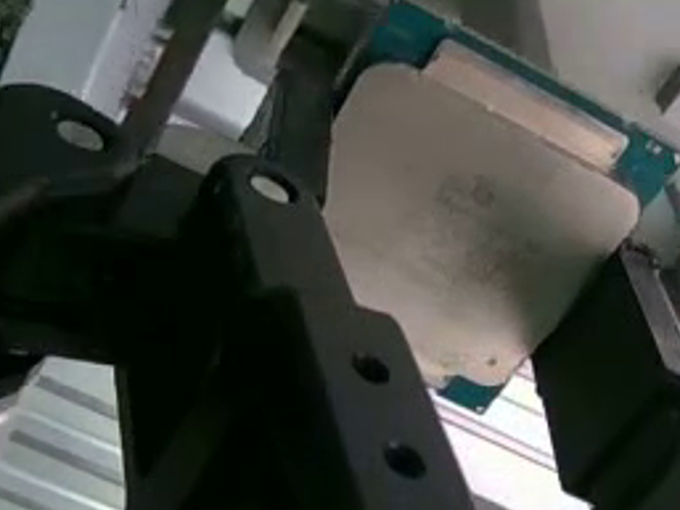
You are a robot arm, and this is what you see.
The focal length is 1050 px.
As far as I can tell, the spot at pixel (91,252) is 10.3 centimetres from the camera.
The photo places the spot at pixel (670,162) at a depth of 13.9 centimetres.
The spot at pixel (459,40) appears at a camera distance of 13.2 centimetres.
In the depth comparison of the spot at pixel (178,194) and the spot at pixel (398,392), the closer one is the spot at pixel (398,392).
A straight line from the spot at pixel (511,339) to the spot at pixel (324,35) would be 22.6 centimetres long.
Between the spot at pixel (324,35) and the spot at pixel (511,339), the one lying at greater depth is the spot at pixel (324,35).
